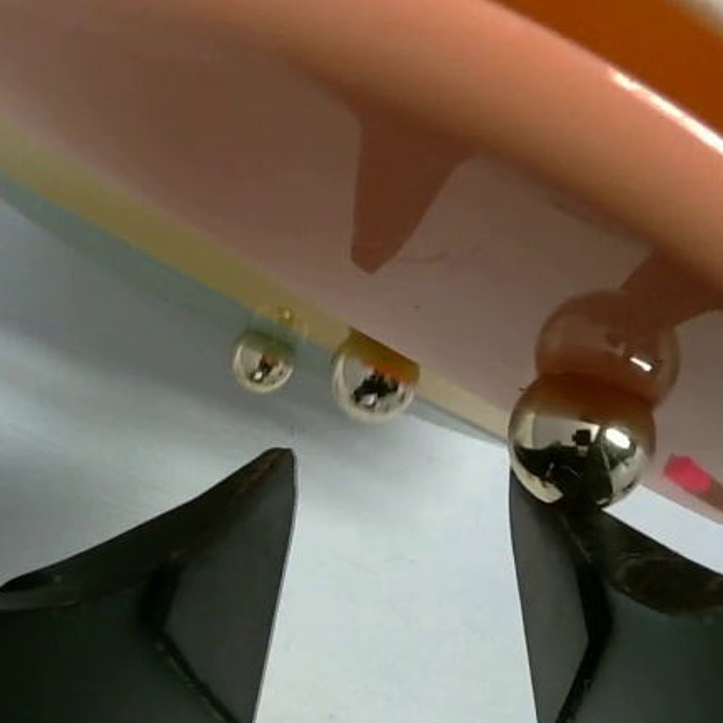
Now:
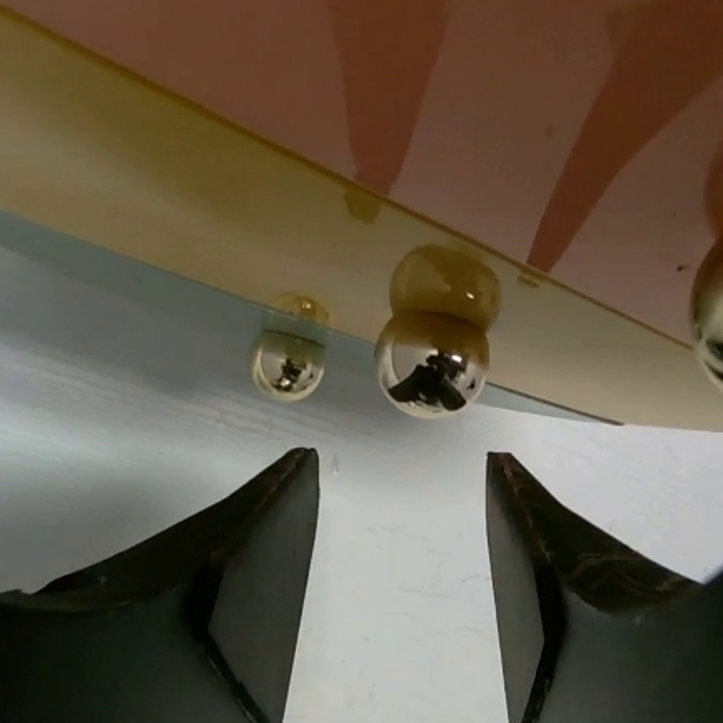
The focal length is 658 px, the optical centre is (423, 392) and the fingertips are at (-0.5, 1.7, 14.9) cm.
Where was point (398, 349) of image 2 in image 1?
[348, 362]
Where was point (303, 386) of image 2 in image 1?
[272, 380]
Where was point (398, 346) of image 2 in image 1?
[349, 359]
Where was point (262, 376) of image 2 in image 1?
[240, 368]
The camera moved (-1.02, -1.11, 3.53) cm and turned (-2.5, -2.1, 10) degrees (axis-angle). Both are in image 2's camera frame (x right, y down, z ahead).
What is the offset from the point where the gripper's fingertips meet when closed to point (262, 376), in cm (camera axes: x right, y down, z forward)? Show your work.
In image 1: (240, 368)
Lens distortion: small
Corrected for the turn = (240, 368) rotated by (2.5, 2.1, -10) degrees = (262, 370)
Parallax in y = 370 - 376 = -6 px, too small to triangulate
Depth ≈ 19.4 cm
Right of the camera = (x - centre x) * depth / focal length = (262 - 423) * 19.4 / 658 = -4.7 cm
Down from the camera = (y - centre y) * depth / focal length = (376 - 392) * 19.4 / 658 = -0.5 cm
Offset = (right, down, depth) - fingertips = (-4.7, -0.5, 19.4) - (-0.5, 1.7, 14.9) = (-4.2, -2.2, 4.5) cm
Between the fingers? no
